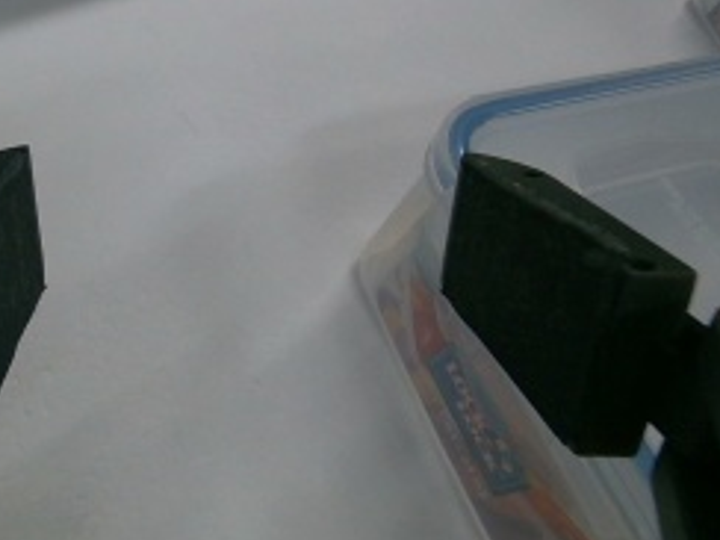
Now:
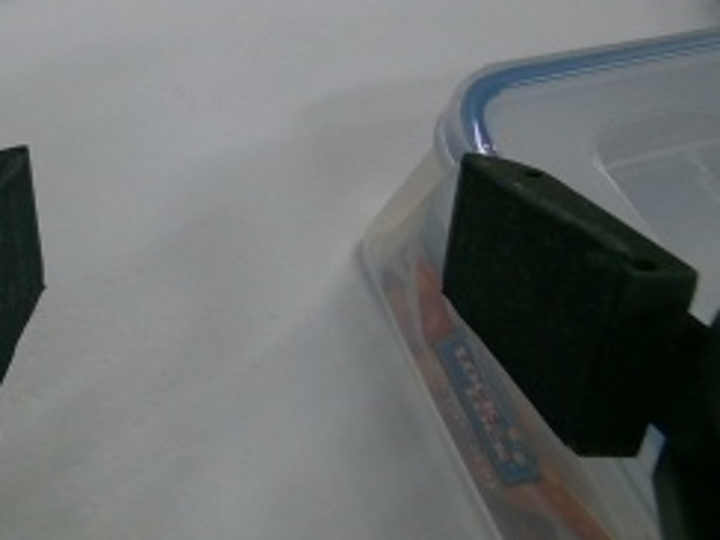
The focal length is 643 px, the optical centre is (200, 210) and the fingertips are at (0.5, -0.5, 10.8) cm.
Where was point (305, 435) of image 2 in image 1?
[304, 447]
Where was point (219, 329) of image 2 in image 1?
[220, 343]
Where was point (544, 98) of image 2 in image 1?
[530, 127]
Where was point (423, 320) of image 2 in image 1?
[416, 336]
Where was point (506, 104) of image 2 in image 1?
[492, 133]
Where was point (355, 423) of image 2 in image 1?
[352, 436]
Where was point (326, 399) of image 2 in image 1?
[323, 413]
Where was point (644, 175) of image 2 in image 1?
[621, 199]
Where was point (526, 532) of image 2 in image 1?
[515, 538]
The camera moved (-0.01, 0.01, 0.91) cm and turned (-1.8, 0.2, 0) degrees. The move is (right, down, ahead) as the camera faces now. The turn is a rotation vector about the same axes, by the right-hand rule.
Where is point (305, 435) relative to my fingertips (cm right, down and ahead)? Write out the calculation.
In image 1: (304, 447)
Lens distortion: small
Corrected for the turn = (304, 447) rotated by (1.8, -0.2, 0) degrees = (301, 424)
Shift in y = 424 − 435 = -11 px
Pixels from centre = 424 − 210 = 214 px
Depth = (focal length × move down − pixels from centre × move ahead) / shift = (643 × 0.01 − 214 × 0.91) / (-11) = (6.43 − 194.74) / (-11) = -188.31 / (-11) = 17.1 cm
Right of the camera = (x − centre x) × depth / focal length = (305 − 200) × 17.1 / 643 = 2.8 cm
Down from the camera = (y − centre y) × depth / focal length = (435 − 210) × 17.1 / 643 = 6.0 cm
From the fingertips = (right, down, depth) − fingertips = (2.8, 6.0, 17.1) − (0.5, -0.5, 10.8) = (2.3, 6.5, 6.3) cm
If I closed now, would that point be between the fingertips? no
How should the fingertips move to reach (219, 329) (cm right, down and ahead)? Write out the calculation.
In image 1: (220, 343)
Lens distortion: small
Corrected for the turn = (220, 343) rotated by (1.8, -0.2, 0) degrees = (218, 322)
Shift in y = 322 − 329 = -7 px, too small to triangulate
Depth by eye ≈ 17.2 cm
Right of the camera = (x − centre x) × depth / focal length = (219 − 200) × 17.2 / 643 = 0.5 cm
Down from the camera = (y − centre y) × depth / focal length = (329 − 210) × 17.2 / 643 = 3.2 cm
From the fingertips = (right, down, depth) − fingertips = (0.5, 3.2, 17.2) − (0.5, -0.5, 10.8) = (0.0, 3.7, 6.4) cm
If I closed now, would that point be between the fingertips? no
